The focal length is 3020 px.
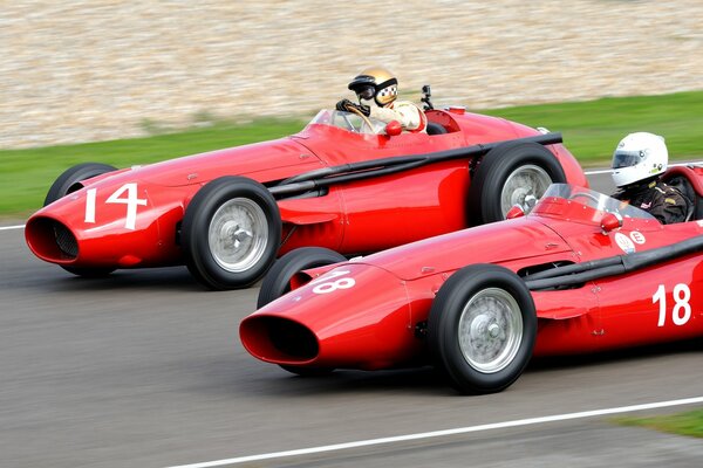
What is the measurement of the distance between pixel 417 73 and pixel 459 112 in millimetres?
20112

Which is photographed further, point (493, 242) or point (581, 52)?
point (581, 52)

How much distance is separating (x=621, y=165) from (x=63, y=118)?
22206mm

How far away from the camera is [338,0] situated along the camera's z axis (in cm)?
5128

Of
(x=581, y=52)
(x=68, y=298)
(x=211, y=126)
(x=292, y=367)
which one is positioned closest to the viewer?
(x=292, y=367)

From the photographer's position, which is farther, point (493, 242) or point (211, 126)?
point (211, 126)

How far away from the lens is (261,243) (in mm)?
22406

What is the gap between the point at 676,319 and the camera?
1705cm

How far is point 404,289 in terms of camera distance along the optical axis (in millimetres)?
15859

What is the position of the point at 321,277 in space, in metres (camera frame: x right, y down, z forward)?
(-0.16, 0.24, 16.47)

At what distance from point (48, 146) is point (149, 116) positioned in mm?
3677

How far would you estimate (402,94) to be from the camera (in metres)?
42.9

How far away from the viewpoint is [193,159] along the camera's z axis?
23328 mm

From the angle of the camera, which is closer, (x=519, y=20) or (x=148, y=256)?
(x=148, y=256)

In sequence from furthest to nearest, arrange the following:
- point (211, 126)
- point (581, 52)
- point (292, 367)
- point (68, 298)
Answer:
point (581, 52) → point (211, 126) → point (68, 298) → point (292, 367)

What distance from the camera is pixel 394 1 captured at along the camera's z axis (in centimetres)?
5153

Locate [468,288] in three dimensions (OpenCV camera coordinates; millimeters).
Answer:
(585, 273, 15164)

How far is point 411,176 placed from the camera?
77.7 ft

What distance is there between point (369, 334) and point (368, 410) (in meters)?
0.48

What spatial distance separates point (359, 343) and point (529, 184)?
8.77 metres

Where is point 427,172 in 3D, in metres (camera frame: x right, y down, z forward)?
(0.59, -0.48, 23.78)

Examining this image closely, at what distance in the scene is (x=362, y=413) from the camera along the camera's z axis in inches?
596

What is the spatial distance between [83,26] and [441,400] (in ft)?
109
